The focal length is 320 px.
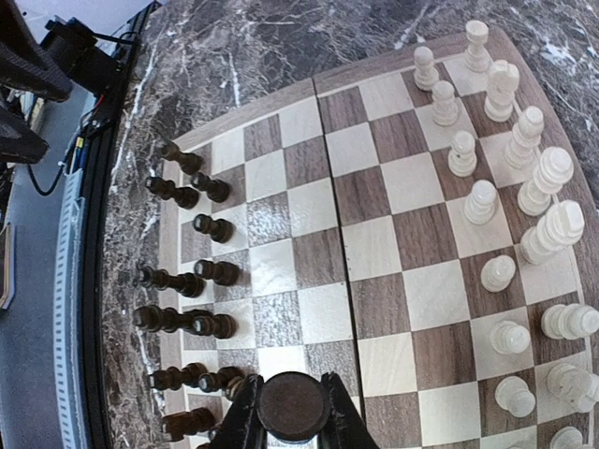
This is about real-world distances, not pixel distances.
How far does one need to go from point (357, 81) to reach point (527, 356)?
0.622ft

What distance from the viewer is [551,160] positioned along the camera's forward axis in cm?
9.3

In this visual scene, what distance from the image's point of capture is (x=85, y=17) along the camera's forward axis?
18.63 inches

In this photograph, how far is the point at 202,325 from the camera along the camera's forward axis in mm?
168

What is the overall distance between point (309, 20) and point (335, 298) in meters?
0.261

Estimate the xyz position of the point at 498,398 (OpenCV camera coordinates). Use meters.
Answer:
(0.096, 0.080, 0.112)

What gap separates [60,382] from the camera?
0.297 metres

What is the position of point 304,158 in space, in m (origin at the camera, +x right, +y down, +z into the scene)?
(0.009, -0.042, 0.196)

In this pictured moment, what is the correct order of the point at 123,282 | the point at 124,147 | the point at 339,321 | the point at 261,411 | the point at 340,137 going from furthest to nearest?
1. the point at 124,147
2. the point at 123,282
3. the point at 340,137
4. the point at 339,321
5. the point at 261,411

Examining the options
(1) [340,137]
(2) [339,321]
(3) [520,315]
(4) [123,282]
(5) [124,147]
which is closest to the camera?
(3) [520,315]

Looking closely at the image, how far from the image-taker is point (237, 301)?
0.627 ft

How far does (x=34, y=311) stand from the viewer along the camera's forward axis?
36.5cm

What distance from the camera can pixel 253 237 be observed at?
198 millimetres

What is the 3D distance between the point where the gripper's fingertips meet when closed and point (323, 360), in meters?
0.070

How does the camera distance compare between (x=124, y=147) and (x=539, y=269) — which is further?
(x=124, y=147)

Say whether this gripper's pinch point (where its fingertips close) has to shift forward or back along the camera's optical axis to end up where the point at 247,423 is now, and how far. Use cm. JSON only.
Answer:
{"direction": "back", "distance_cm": 2.7}

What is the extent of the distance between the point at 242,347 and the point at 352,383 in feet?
0.226

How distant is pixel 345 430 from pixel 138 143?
0.359 meters

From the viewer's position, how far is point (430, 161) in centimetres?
16.1

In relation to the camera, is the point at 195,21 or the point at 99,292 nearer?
the point at 99,292

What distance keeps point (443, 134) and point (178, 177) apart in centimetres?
19.6

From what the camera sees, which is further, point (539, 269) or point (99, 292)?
point (99, 292)

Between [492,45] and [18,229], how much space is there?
75.2 centimetres

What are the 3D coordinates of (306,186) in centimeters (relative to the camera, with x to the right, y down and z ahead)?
(0.9, -2.3, 19.1)

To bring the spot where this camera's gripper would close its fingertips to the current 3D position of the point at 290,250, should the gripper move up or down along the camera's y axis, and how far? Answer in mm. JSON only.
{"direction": "up", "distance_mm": 38}

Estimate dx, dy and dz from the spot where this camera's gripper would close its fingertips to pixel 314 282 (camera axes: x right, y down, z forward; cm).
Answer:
(1.2, -2.1, 7.9)

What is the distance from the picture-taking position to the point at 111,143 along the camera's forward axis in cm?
36.6
